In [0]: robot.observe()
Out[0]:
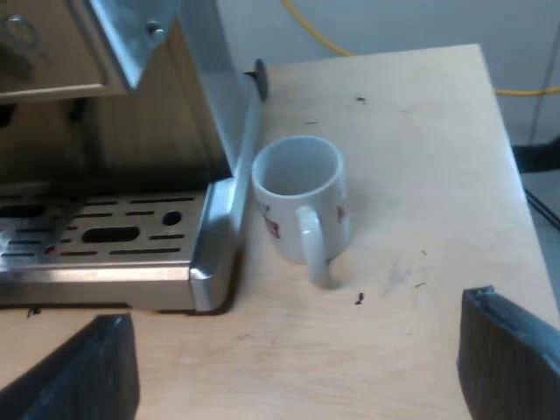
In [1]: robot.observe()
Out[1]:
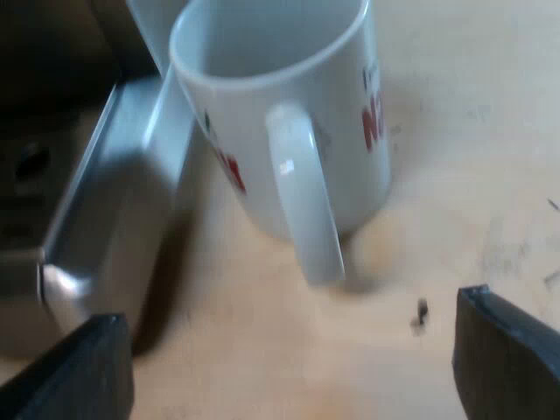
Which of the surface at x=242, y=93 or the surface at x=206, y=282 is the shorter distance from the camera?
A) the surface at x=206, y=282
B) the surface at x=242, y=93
B)
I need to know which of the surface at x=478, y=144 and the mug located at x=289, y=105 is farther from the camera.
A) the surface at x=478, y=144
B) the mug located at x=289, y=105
A)
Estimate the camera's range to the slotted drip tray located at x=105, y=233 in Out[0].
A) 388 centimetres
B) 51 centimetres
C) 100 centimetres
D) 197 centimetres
B)
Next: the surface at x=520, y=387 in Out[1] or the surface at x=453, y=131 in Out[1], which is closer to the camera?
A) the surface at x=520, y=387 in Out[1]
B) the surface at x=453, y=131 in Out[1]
A)
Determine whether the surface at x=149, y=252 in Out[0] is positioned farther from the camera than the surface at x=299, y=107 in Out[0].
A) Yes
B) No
B)
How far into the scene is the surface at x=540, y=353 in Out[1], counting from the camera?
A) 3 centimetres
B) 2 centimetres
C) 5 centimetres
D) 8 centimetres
D)
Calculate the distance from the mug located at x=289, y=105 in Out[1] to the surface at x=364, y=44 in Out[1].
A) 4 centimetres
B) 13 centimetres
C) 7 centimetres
A)
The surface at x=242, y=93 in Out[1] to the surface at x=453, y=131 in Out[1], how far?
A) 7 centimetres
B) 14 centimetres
B)
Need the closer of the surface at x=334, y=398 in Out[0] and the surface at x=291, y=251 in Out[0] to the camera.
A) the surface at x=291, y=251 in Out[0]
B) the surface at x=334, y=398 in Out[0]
B)
